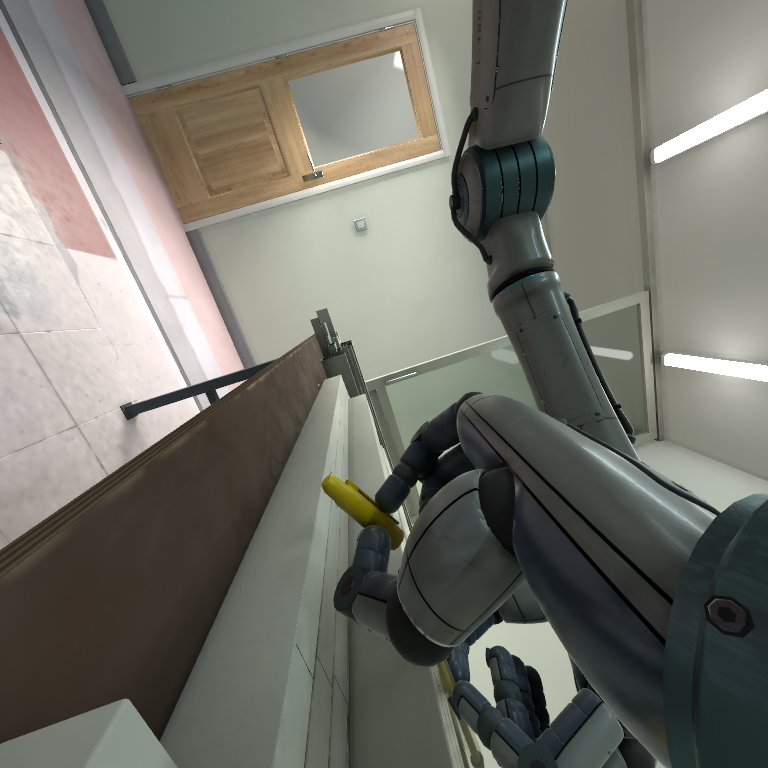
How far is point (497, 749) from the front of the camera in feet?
0.415

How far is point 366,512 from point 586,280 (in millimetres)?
2790

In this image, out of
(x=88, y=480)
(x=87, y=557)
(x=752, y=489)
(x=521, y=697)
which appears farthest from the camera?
(x=752, y=489)

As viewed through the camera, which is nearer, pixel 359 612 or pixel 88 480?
pixel 359 612

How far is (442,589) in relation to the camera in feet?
0.250

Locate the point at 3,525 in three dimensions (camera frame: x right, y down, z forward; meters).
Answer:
(-0.897, 0.333, 0.706)

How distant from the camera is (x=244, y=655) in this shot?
10.8 centimetres

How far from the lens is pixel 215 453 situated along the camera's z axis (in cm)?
16.8

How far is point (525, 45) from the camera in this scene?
0.766 ft

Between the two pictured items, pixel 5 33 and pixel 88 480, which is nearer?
pixel 88 480

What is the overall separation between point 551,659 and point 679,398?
1.719 metres

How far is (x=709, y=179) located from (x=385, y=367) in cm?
209.8

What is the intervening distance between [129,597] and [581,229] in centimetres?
285.6

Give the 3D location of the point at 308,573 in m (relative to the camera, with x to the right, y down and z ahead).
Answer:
(-0.035, 0.088, 0.139)

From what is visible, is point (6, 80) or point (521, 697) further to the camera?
point (6, 80)

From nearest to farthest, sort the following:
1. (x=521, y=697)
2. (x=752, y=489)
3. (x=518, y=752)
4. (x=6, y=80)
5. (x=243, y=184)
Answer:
(x=518, y=752) < (x=521, y=697) < (x=6, y=80) < (x=752, y=489) < (x=243, y=184)

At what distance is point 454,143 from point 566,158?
80.5 centimetres

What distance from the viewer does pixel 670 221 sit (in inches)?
64.03

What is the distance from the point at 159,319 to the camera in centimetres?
154.6

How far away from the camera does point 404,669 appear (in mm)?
142

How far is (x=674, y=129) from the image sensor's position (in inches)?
58.43

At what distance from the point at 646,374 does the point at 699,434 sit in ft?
1.473

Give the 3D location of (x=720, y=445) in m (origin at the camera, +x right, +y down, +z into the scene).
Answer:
(1.953, 0.357, 1.739)
